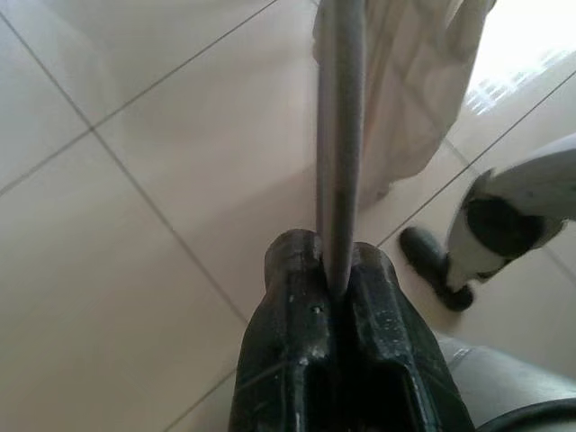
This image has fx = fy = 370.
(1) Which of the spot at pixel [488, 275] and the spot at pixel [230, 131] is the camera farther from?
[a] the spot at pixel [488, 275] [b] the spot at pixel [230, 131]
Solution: b
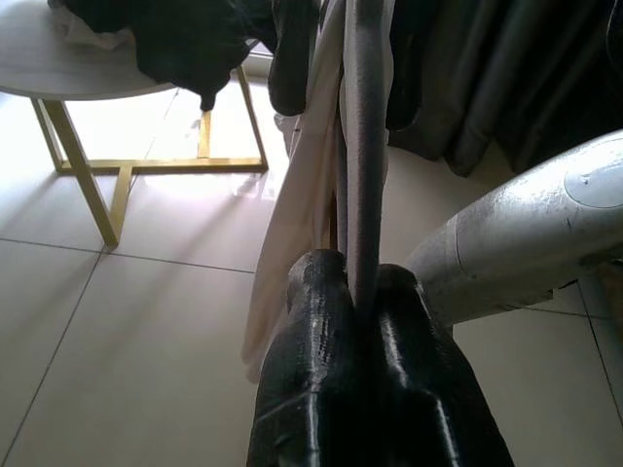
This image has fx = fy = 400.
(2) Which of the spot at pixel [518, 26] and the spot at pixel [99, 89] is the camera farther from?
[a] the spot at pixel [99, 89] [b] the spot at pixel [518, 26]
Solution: b
